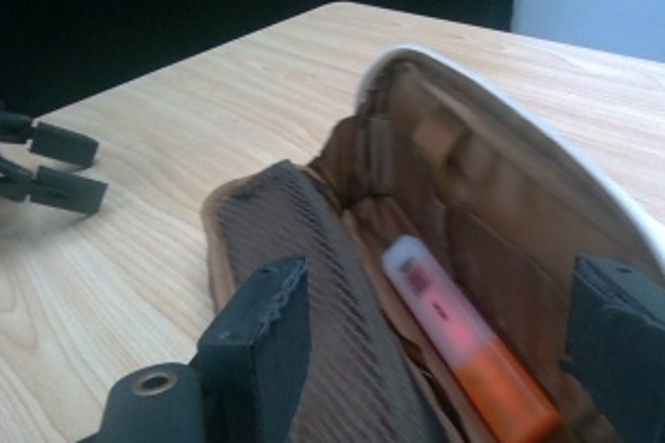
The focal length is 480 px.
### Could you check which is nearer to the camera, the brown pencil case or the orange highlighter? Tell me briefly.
The orange highlighter sits closer.

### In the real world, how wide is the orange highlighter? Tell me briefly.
2.3 cm

